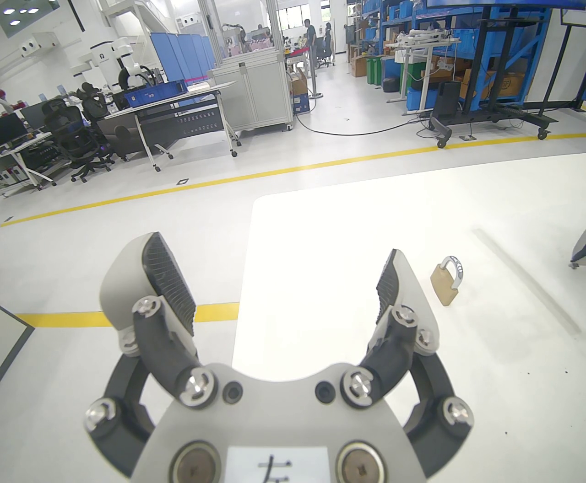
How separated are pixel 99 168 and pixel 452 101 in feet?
16.209

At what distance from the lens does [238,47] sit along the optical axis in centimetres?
261.4

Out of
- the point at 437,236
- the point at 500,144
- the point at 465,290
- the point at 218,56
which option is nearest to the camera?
the point at 465,290

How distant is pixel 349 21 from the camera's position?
5555 mm

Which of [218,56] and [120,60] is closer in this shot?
[218,56]

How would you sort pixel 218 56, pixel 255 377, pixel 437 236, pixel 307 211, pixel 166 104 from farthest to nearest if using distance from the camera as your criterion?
1. pixel 218 56
2. pixel 166 104
3. pixel 307 211
4. pixel 437 236
5. pixel 255 377

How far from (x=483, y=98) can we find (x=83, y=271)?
13.900ft

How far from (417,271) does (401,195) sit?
0.193m

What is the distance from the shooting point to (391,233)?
0.383 meters

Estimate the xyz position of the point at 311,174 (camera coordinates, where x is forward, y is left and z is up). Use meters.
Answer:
(2.052, -0.251, 0.624)

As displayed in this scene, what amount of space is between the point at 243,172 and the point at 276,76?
1.391 meters

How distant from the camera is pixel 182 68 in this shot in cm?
599.2

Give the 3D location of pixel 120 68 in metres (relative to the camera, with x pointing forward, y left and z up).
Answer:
(2.949, 2.394, 2.517)

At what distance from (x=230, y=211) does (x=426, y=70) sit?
2.811 m

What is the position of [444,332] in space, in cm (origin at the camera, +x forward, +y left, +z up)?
(25.9, -19.6, -11.2)

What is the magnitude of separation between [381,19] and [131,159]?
19.140 feet

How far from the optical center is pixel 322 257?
372 mm

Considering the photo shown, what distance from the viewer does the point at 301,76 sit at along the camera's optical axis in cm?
342.1

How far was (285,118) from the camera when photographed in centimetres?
301.3

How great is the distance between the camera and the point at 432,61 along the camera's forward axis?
102.85 inches

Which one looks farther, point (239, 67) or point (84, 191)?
point (84, 191)

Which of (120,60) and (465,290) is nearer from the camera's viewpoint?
(465,290)

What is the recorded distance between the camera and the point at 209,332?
1119 millimetres
